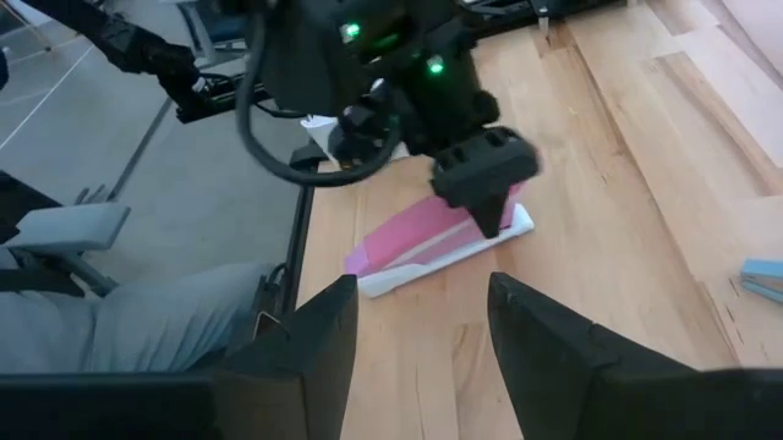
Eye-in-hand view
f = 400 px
Question: Is the gap between the fingertips and the pink stapler smaller than 0.15 m? Return a boolean.
Answer: False

